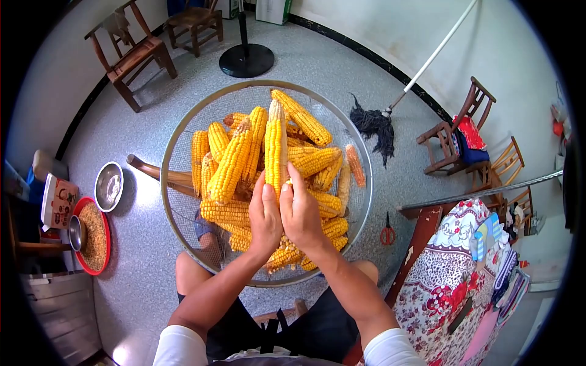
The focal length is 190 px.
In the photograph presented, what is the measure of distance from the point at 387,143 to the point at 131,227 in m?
1.517

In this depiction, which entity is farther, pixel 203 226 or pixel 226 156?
pixel 203 226

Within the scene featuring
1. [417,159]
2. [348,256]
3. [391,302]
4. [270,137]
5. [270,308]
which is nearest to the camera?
[270,137]

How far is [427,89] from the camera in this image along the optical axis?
109.2 centimetres

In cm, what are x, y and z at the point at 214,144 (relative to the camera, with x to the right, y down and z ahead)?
(-16.3, -8.6, 37.1)

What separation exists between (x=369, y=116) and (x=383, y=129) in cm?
11.7

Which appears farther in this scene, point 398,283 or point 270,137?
point 398,283

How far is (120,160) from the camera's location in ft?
2.507

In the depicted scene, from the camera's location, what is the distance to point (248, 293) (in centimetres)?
73.8

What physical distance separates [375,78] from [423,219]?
3.537ft

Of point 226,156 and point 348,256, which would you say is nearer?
point 226,156

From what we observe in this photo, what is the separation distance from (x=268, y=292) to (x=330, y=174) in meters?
0.640

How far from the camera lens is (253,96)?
98.7cm

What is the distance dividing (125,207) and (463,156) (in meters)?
1.919

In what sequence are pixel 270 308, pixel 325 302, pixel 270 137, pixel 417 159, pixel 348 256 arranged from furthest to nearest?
pixel 417 159 → pixel 348 256 → pixel 270 308 → pixel 325 302 → pixel 270 137

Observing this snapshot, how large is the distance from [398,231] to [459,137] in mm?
681

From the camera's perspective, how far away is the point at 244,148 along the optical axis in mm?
348

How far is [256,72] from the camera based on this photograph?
103.1 cm

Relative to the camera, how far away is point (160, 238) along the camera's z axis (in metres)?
0.726

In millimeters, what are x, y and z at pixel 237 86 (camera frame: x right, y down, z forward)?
(-143, -261, 435)

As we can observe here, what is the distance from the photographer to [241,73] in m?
1.047

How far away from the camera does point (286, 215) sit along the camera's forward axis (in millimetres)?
302

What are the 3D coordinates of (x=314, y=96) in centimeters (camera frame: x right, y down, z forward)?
(6.5, -24.6, 48.0)
